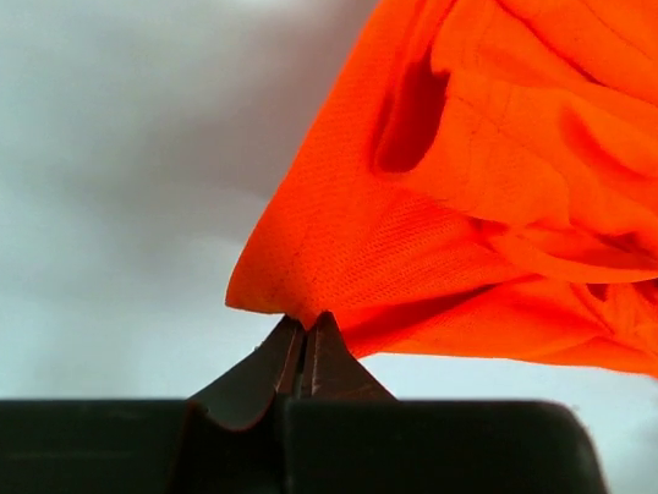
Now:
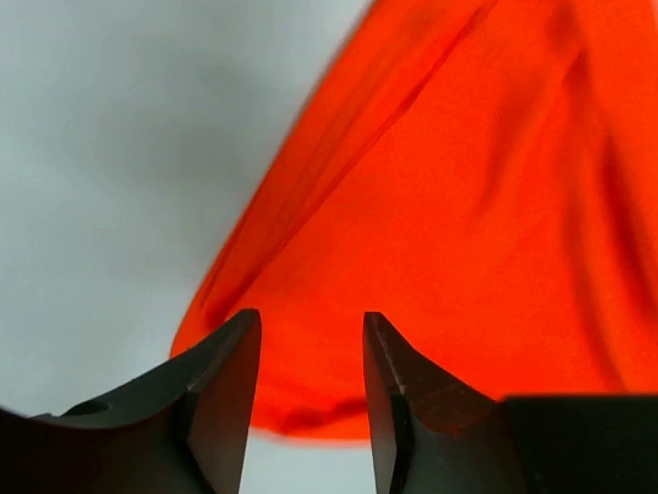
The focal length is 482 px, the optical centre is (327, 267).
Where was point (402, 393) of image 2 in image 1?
on the gripper
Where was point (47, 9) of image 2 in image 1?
out of view
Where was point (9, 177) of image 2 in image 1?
[111, 48]
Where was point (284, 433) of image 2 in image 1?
hidden
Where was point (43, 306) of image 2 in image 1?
[118, 223]
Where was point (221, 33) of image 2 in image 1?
out of view
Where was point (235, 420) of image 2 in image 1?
on the gripper
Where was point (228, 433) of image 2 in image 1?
on the gripper
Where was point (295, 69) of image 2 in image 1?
out of view
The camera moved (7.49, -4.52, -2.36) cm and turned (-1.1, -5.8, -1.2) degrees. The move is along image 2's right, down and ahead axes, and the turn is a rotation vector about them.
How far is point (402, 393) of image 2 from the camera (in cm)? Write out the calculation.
Same point in image 1: it moves with the camera, so can't triangulate
Depth by eye ~ 8.3 cm
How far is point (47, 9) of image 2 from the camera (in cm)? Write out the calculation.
Same point in image 1: out of view, so can't triangulate
Depth by eye ~ 16.1 cm
